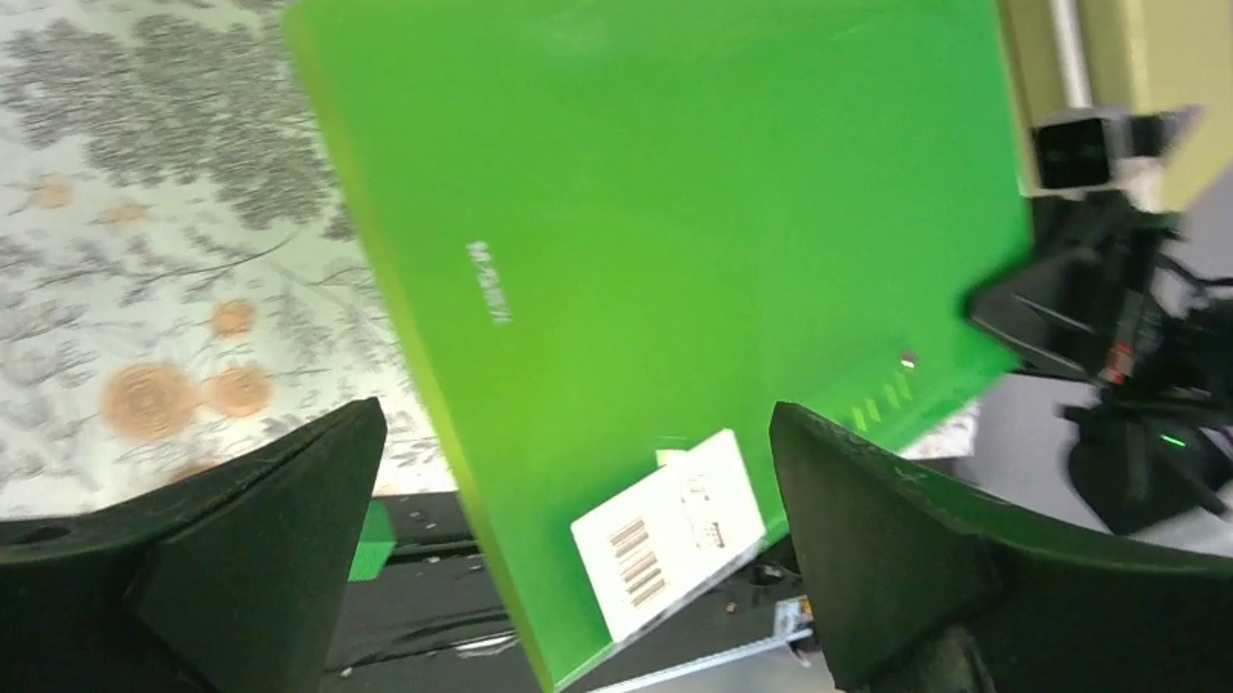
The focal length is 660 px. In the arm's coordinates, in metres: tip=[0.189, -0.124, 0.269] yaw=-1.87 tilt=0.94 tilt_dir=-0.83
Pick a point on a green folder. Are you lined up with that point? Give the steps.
Green folder: pixel (674, 151)
Where the gripper would land if it went straight down: (484, 384)
Error right in the picture ~ 0.068 m
Error up in the picture ~ 0.070 m
Picture right, in the arm's axes = (cos(yaw), sin(yaw)) = (cos(-1.87), sin(-1.87)) = (-0.295, -0.956)
Picture up, in the arm's axes = (-sin(yaw), cos(yaw)) = (0.956, -0.295)
Move = error right * picture right + error up * picture up = 0.068 * (-0.295, -0.956) + 0.070 * (0.956, -0.295) = (0.047, -0.086) m
Target = tip + move = (0.189, -0.124) + (0.047, -0.086) = (0.236, -0.210) m
Length of the move = sqrt(0.047**2 + (-0.086)**2) = 0.098 m
Lined up (within 0.02 m)? 0.098 >= 0.02, so no
